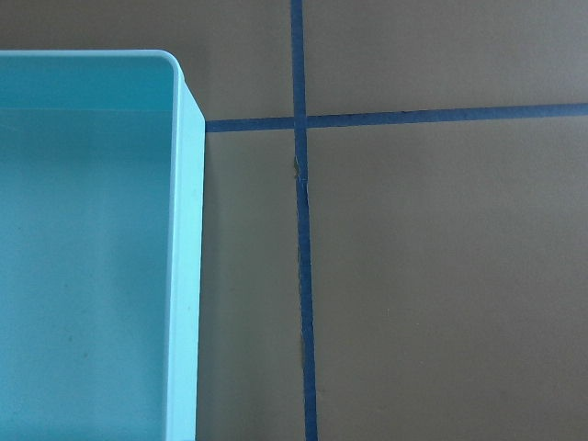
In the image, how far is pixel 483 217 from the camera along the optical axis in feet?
1.189

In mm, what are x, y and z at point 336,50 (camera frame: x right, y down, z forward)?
(36, -147, 370)

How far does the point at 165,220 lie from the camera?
36.7 cm

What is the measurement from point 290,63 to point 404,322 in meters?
0.244

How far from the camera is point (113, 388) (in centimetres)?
36.3

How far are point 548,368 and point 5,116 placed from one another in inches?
20.33

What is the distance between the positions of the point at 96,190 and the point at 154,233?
0.208 feet

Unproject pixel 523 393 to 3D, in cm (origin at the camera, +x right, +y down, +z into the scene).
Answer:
(19.2, 14.7, 35.6)

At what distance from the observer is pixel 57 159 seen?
1.216 ft

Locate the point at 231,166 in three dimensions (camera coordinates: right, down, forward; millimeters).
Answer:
(-56, -46, 369)

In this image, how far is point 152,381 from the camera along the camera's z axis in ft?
1.188

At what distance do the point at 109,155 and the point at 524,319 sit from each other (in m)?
0.381

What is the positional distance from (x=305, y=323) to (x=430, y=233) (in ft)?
0.432

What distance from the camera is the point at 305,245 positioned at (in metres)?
0.366

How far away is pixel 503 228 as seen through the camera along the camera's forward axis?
36.2 cm

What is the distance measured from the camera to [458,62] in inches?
14.45

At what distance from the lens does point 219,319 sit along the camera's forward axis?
1.198 ft

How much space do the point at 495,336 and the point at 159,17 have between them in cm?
40.1
